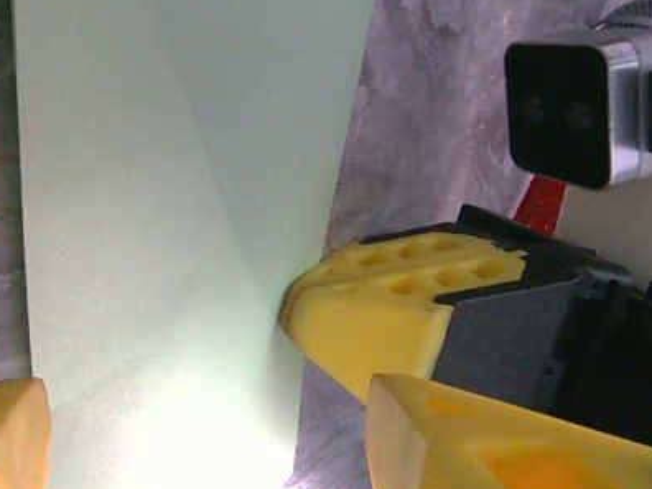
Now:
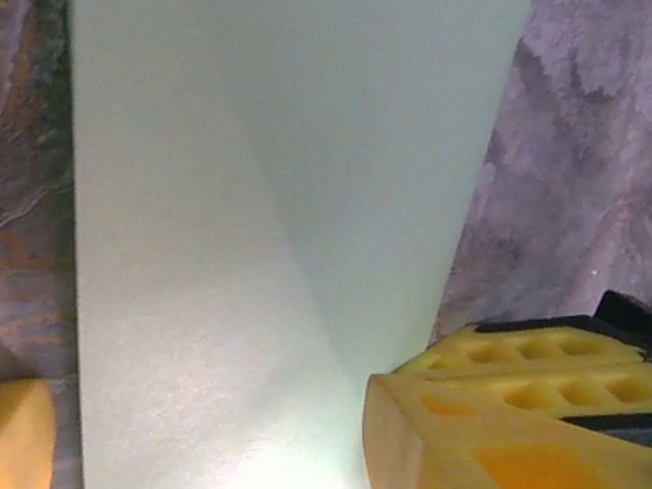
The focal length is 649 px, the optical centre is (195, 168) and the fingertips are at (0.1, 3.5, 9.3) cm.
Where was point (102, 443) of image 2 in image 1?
[47, 343]
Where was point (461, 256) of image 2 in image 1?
[344, 172]
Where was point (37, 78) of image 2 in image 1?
out of view
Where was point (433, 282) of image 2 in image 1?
[323, 196]
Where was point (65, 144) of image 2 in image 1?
[5, 37]
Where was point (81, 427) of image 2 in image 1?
[27, 325]
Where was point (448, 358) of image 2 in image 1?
[340, 265]
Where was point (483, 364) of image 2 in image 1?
[369, 266]
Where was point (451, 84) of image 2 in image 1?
[329, 7]
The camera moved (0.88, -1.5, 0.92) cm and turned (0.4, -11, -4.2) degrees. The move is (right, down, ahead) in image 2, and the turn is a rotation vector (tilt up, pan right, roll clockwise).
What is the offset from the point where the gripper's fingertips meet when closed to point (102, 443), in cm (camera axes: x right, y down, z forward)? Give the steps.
Match in image 1: (47, 343)
Lens distortion: small
Corrected for the turn = (47, 343) rotated by (-0.4, 11, 4.2) degrees = (162, 337)
Shift in y = 337 - 443 = -106 px
Pixels from centre = 337 - 168 = 169 px
Depth = (focal length · move down - pixels from centre · move ahead) / shift = (649 · (-1.5) - 169 · 0.92) / (-106) = (-973.5 - 155.48) / (-106) = -1128.98 / (-106) = 10.7 cm
Right of the camera = (x - centre x) · depth / focal length = (102 - 195) · 10.7 / 649 = -1.5 cm
Down from the camera = (y - centre y) · depth / focal length = (443 - 168) · 10.7 / 649 = 4.5 cm
From the fingertips = (right, down, depth) - fingertips = (-1.5, 4.5, 10.7) - (0.1, 3.5, 9.3) = (-1.6, 1.0, 1.4) cm
Between the fingers? maybe
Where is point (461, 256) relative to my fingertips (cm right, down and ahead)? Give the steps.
Match in image 1: (344, 172)
Lens distortion: small
Corrected for the turn = (344, 172) rotated by (-0.4, 11, 4.2) degrees = (482, 193)
Shift in y = 193 - 256 = -63 px
Pixels from centre = 193 - 168 = 25 px
Depth = (focal length · move down - pixels from centre · move ahead) / shift = (649 · (-1.5) - 25 · 0.92) / (-63) = (-973.5 - 23) / (-63) = -996.5 / (-63) = 15.8 cm
Right of the camera = (x - centre x) · depth / focal length = (461 - 195) · 15.8 / 649 = 6.5 cm
Down from the camera = (y - centre y) · depth / focal length = (256 - 168) · 15.8 / 649 = 2.1 cm
From the fingertips = (right, down, depth) - fingertips = (6.5, 2.1, 15.8) - (0.1, 3.5, 9.3) = (6.4, -1.4, 6.5) cm
Between the fingers? no
